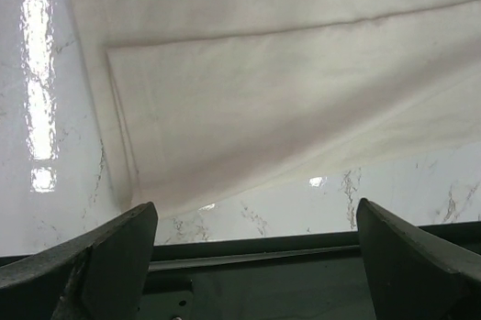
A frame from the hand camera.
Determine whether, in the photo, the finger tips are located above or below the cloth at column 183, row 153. below
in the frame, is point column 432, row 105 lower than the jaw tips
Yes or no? no
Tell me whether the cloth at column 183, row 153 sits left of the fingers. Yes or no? yes
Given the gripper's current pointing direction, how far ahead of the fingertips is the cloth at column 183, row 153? 10.1 cm
